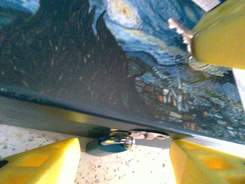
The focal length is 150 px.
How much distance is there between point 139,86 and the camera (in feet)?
0.220

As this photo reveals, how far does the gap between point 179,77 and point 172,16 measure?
48mm

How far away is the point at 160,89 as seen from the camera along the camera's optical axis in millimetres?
72

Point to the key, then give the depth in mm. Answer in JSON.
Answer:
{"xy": [183, 33], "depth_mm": 82}

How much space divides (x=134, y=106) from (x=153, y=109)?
0.010m

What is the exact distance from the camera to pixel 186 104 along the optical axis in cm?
7.8

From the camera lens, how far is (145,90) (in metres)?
0.068

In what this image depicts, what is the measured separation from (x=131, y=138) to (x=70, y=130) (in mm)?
41

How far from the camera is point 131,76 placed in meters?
0.067

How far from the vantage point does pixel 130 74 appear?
6.7 centimetres

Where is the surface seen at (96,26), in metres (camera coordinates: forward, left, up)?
(0.066, 0.012, 0.029)

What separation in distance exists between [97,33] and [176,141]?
71 mm

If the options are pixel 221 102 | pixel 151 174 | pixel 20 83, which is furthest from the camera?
pixel 151 174

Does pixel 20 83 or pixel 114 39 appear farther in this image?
pixel 114 39

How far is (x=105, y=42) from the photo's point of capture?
66 mm

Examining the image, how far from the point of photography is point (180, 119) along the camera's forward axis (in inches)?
2.86

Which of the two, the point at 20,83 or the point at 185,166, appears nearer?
the point at 20,83

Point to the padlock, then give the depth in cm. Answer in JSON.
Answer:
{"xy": [111, 142], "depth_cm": 8.5}

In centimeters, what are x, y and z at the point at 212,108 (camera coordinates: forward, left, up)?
(8.8, -5.4, -1.0)
